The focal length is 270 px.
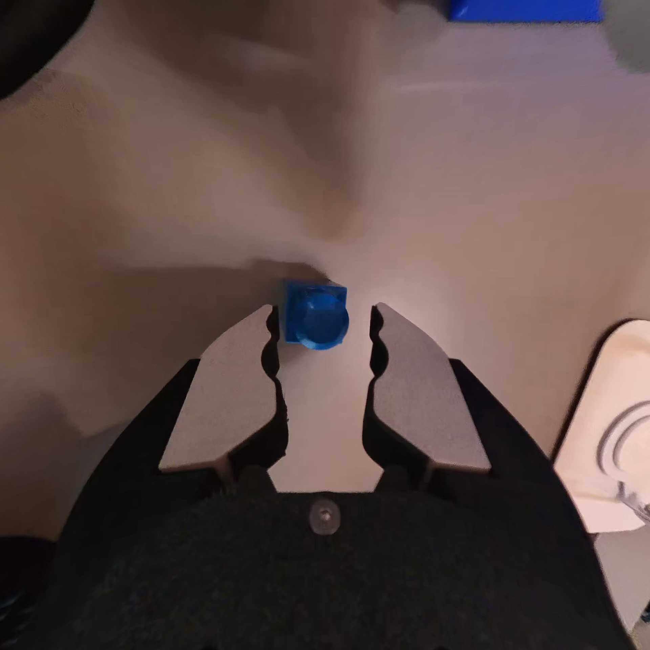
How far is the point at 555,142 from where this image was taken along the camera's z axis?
7.06 inches

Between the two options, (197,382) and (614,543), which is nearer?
(197,382)

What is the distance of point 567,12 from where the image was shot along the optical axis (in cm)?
15.1

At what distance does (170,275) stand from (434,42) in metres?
0.200

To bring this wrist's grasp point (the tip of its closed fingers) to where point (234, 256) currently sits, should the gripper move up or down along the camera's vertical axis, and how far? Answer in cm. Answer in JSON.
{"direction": "up", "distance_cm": 3.3}

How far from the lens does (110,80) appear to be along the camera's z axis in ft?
0.438

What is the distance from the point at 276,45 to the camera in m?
0.141

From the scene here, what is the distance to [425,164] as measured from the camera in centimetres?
16.9

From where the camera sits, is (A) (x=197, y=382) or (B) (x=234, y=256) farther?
(B) (x=234, y=256)

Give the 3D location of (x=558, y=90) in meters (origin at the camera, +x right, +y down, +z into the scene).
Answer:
(0.146, -0.147, 0.171)

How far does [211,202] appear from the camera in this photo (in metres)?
0.155

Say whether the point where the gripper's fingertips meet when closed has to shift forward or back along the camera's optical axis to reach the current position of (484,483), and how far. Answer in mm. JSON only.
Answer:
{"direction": "back", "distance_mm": 86}

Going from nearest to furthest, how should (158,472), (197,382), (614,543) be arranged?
1. (158,472)
2. (197,382)
3. (614,543)

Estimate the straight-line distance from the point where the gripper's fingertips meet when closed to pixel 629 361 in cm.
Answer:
27.9

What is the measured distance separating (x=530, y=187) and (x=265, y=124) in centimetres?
17.6

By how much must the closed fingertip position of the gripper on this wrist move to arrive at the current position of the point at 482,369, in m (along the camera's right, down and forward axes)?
(0.125, 0.044, 0.072)

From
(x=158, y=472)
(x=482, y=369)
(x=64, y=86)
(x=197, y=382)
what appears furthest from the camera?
(x=482, y=369)

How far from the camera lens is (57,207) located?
14.3 cm

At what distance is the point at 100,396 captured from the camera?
0.171 meters

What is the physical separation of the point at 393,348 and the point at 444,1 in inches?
7.73

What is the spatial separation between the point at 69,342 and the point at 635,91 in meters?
0.391

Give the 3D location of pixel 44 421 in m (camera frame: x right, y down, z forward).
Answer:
(-0.174, 0.060, 0.169)

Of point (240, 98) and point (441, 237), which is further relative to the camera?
point (441, 237)

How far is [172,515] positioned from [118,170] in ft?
0.553

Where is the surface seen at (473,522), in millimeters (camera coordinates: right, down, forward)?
(27, 35, 49)

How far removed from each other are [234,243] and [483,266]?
0.169 m

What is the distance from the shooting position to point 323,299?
126mm
